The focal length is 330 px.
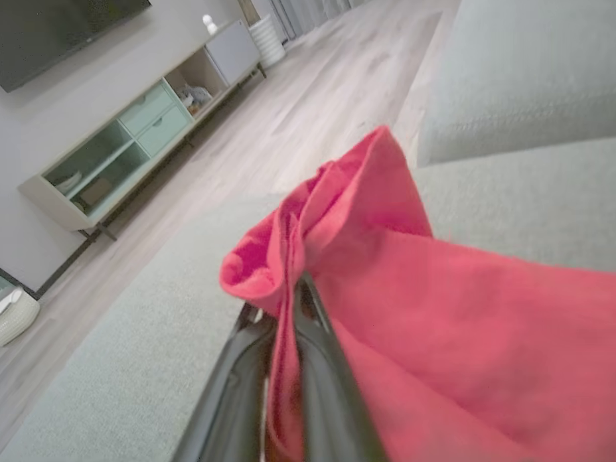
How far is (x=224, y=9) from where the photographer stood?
288.2 cm

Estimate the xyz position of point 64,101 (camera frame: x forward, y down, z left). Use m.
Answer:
(1.834, -0.765, 1.432)

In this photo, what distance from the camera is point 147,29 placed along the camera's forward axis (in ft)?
7.550

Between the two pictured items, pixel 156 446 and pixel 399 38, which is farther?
pixel 399 38

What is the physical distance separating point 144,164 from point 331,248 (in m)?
2.165

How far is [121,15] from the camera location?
6.856ft

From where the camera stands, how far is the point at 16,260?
1598 millimetres

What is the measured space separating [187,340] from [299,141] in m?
1.346

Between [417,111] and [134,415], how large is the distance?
1.222 meters

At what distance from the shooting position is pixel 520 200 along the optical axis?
8.90 inches

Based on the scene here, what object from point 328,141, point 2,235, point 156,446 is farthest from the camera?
point 2,235

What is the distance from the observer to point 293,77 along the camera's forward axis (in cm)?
244.1

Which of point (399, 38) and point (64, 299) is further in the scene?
point (399, 38)

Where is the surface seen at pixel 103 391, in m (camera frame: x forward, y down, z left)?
(0.284, 0.153, 0.195)

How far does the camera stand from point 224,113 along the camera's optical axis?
2744 millimetres

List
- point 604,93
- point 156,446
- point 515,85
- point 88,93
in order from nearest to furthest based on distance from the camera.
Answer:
point 156,446 < point 604,93 < point 515,85 < point 88,93

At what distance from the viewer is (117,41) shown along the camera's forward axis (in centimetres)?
212.3

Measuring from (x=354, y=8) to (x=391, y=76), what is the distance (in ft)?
7.047

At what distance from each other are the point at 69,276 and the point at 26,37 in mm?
1317

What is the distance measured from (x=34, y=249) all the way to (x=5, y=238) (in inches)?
5.68

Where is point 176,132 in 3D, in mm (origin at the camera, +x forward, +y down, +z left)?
(2118, -644, 862)

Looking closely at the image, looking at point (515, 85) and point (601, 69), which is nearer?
point (601, 69)

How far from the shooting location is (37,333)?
1.377 metres
